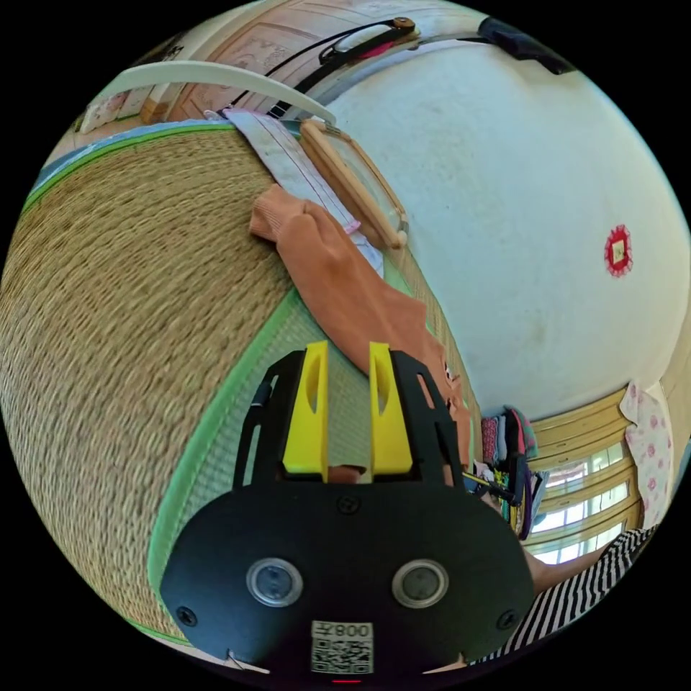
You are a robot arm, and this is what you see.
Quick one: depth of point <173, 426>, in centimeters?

11.0

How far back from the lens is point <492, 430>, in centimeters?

161.4

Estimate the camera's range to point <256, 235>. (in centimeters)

21.4

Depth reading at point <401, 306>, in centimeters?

46.2

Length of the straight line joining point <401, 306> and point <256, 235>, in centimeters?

34.8

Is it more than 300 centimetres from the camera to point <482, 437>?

No.

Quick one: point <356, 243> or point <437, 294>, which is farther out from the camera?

point <437, 294>

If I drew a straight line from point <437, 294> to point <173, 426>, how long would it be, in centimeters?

114.3

